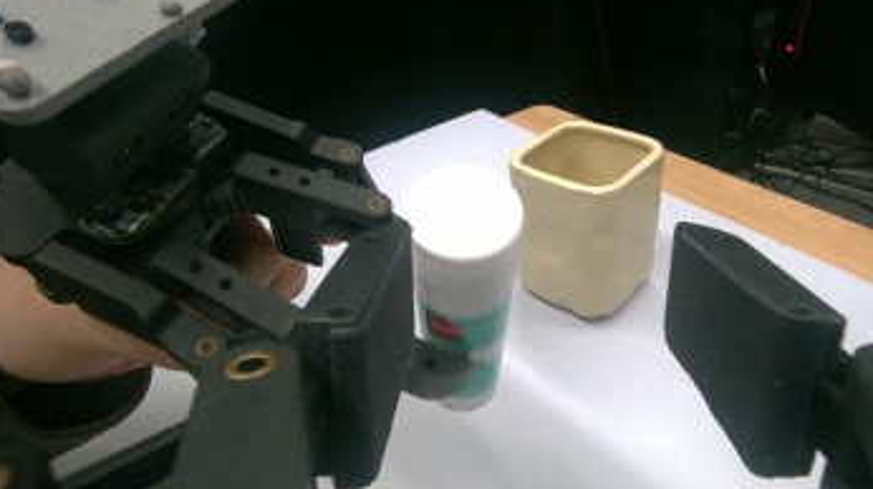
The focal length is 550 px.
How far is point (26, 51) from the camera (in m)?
0.106
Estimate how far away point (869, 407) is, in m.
0.062
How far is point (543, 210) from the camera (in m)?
0.344
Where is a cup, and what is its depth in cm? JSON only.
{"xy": [586, 170], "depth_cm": 39.8}
